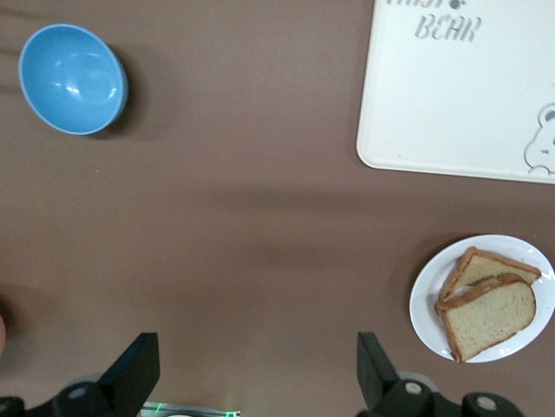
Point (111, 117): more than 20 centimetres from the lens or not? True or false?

True

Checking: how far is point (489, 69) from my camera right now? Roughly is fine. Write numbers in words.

Forty-six centimetres

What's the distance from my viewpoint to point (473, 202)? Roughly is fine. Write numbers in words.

Fifty-one centimetres

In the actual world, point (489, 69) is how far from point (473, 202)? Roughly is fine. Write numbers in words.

Nineteen centimetres

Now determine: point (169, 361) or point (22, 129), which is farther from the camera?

Point (169, 361)

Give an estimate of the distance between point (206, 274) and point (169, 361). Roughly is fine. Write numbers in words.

Nineteen centimetres

